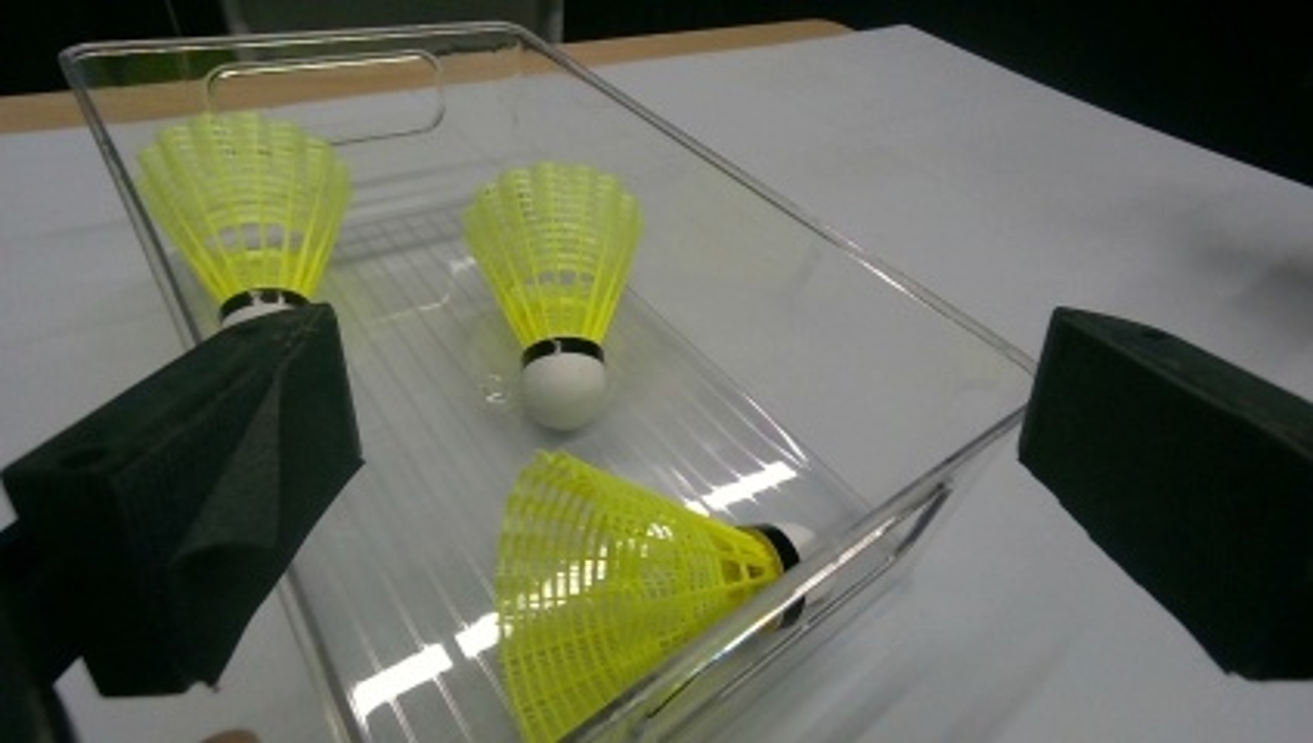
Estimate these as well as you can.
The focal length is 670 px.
Is the breadth of the yellow shuttlecock at (243, 184) smaller than 120 millimeters? Write 1 for yes and 0 for no.
1
Checking: how far is the tray at (819, 397) from the yellow shuttlecock at (243, 184)?
Straight line: 198 millimeters.
How far does the yellow shuttlecock at (243, 184) lie from the point of view of this shot?
Roughly 211 millimeters from the viewpoint.
